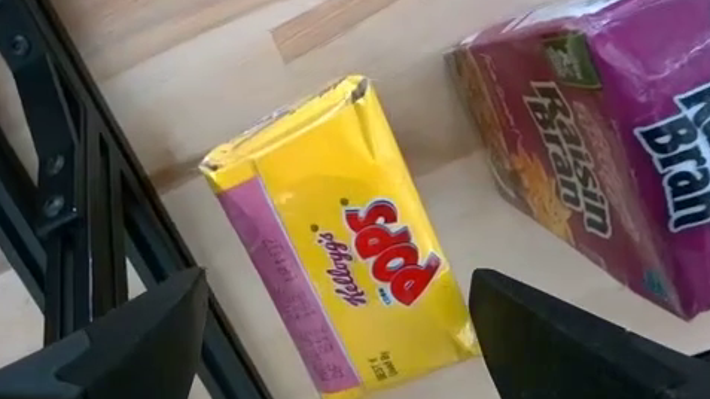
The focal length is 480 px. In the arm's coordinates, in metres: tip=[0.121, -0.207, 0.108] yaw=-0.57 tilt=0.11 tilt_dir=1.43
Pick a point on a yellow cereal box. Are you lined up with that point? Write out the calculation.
Yellow cereal box: at (341, 264)
Spot straight below the gripper: (344, 282)
Gap right in the picture ~ -0.001 m
Gap up in the picture ~ 0.005 m
Picture right, in the arm's axes = (cos(yaw), sin(yaw)) = (cos(-0.57), sin(-0.57)) = (0.842, -0.540)
Picture up, in the arm's axes = (-sin(yaw), cos(yaw)) = (0.540, 0.842)
Move = gap right * picture right + gap up * picture up = -0.001 * (0.842, -0.540) + 0.005 * (0.540, 0.842) = (0.002, 0.005) m
Target = tip + move = (0.121, -0.207) + (0.002, 0.005) = (0.123, -0.202) m
Length of the move = sqrt(0.002**2 + 0.005**2) = 0.005 m
Lined up (within 0.02 m)? 0.005 < 0.02, so yes
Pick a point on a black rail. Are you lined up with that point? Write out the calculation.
Black rail: at (76, 219)
Spot straight below the gripper: (344, 282)
Gap right in the picture ~ -0.098 m
Gap up in the picture ~ -0.002 m
Picture right, in the arm's axes = (cos(yaw), sin(yaw)) = (cos(-0.57), sin(-0.57)) = (0.842, -0.540)
Picture up, in the arm's axes = (-sin(yaw), cos(yaw)) = (0.540, 0.842)
Move = gap right * picture right + gap up * picture up = -0.098 * (0.842, -0.540) + (-0.002) * (0.540, 0.842) = (-0.084, 0.051) m
Target = tip + move = (0.121, -0.207) + (-0.084, 0.051) = (0.037, -0.156) m
Length of the move = sqrt((-0.084)**2 + 0.051**2) = 0.098 m
Lined up (within 0.02 m)? 0.098 >= 0.02, so no
